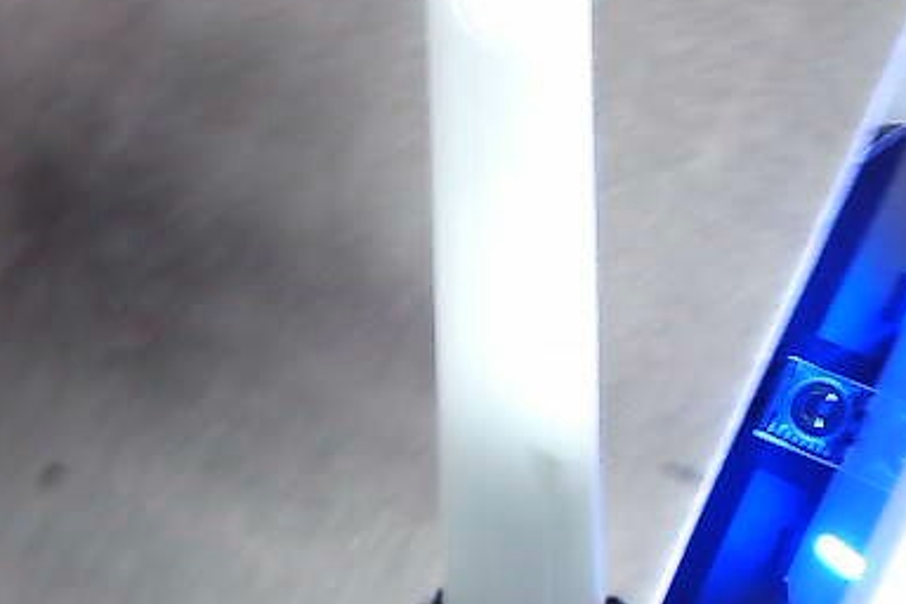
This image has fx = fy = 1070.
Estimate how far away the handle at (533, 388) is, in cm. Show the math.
Real size ≈ 1.7 cm
Edge pixels: (436, 391), (597, 387)
Size in the image = √((597 − 436)² + (391 − 387)²) = 161 px
Depth = focal length × real size ÷ size in the image = 1070 × 1.7 ÷ 161 = 11.3 cm
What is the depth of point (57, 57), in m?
0.27
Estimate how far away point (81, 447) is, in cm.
27.3
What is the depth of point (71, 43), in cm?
27.3
